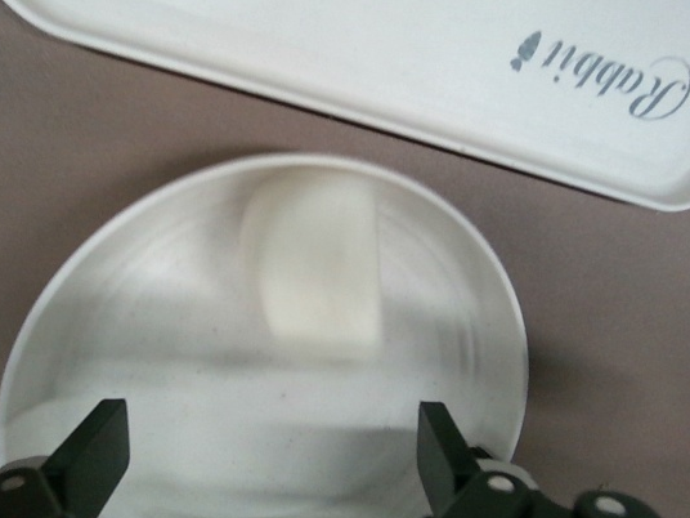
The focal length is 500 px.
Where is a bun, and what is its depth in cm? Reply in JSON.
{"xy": [313, 269], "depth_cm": 17.9}
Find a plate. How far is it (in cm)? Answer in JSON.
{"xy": [133, 327], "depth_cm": 18.2}
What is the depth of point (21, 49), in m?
0.158
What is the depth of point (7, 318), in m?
0.176
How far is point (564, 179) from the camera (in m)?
0.202
